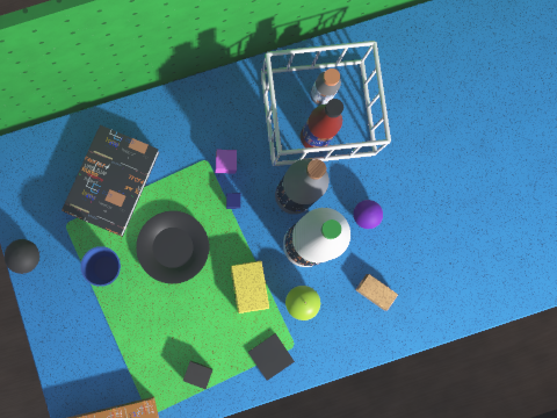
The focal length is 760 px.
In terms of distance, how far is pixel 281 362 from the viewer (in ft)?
4.81

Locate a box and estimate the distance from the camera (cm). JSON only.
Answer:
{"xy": [376, 292], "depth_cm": 148.3}

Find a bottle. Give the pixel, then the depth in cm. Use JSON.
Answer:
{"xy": [317, 237], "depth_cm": 123.3}

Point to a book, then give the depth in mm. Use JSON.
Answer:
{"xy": [110, 180], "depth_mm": 1453}

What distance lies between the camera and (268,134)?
1521 millimetres

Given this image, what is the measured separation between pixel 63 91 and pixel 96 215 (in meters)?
0.24

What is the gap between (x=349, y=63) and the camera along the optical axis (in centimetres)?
155.5

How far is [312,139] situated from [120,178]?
1.239ft

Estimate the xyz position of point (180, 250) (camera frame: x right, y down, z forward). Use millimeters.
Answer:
(-191, 81, 1477)

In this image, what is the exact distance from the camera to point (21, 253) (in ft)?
4.55

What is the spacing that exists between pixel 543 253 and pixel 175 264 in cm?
72.1

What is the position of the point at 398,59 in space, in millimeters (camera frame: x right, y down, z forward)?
(242, -303, 1575)

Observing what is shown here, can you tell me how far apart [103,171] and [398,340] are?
658 millimetres

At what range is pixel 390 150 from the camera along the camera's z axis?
1550 mm

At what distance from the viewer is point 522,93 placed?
1.59 metres

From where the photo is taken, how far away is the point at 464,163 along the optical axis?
1.56 metres

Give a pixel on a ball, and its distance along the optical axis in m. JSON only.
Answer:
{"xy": [368, 214], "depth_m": 1.472}

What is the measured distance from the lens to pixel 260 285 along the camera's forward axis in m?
1.45
